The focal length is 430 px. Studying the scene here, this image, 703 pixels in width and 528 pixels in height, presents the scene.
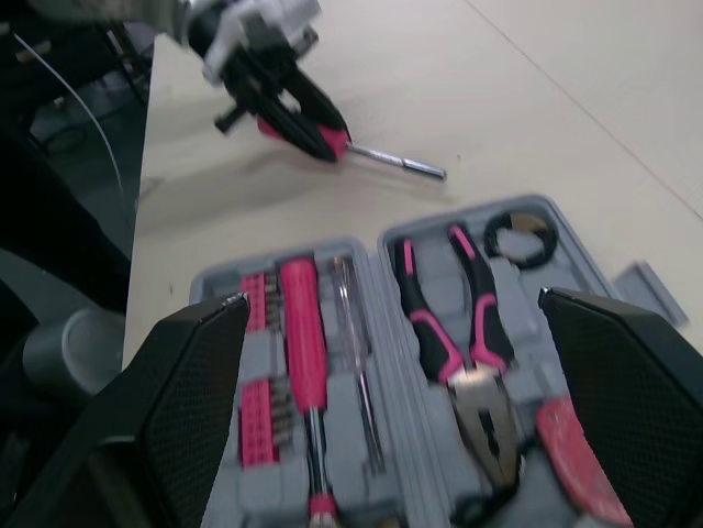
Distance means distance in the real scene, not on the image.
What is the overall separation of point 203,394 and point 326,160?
285 millimetres

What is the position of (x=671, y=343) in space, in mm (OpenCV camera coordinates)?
(51, 12, 66)

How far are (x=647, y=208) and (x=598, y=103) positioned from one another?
0.133 metres

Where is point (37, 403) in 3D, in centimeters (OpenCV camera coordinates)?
(-26.1, 11.3, 35.5)

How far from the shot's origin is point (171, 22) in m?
0.311

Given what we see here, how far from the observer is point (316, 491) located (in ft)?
0.663

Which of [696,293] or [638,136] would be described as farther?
[638,136]

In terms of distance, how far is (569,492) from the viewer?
184 mm

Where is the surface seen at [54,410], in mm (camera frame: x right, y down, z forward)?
(-250, 120, 358)

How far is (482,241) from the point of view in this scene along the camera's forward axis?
0.281 meters

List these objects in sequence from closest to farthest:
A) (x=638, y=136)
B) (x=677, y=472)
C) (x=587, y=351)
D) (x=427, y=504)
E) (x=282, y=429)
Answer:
(x=677, y=472) < (x=587, y=351) < (x=427, y=504) < (x=282, y=429) < (x=638, y=136)

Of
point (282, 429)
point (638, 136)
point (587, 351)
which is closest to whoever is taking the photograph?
point (587, 351)

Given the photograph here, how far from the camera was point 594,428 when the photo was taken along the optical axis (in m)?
0.080

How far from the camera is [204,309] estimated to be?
0.084 m

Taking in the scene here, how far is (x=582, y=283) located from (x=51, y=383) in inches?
16.43

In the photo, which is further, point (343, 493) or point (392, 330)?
point (392, 330)

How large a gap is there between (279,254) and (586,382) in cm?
22.9

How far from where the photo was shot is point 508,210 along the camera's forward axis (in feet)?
0.929

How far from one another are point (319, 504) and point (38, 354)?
30.8 cm

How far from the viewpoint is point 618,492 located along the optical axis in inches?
2.87

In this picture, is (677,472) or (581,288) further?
(581,288)

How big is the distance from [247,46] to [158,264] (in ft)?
0.592

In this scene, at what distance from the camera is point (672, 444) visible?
0.061m
